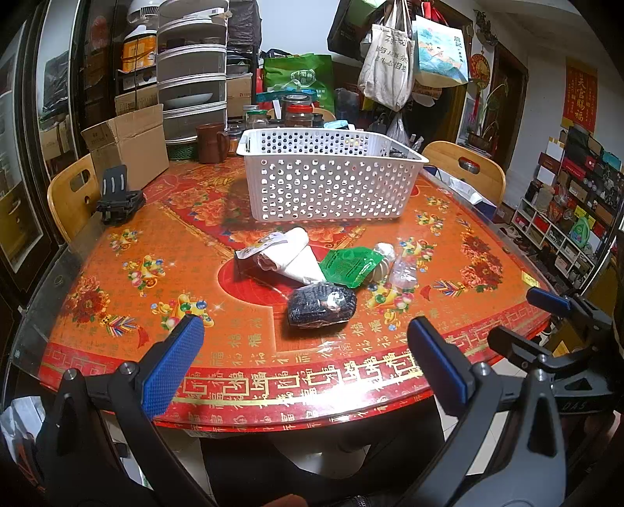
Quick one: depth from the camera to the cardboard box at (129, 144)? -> 404 millimetres
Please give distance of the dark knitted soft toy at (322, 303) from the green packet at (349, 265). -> 76 millimetres
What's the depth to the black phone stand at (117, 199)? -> 361 millimetres
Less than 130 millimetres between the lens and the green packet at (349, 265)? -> No
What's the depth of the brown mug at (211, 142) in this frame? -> 593 millimetres
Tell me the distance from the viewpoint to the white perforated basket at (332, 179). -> 335 millimetres
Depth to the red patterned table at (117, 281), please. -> 263 millimetres
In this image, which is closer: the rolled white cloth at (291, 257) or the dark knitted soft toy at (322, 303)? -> The dark knitted soft toy
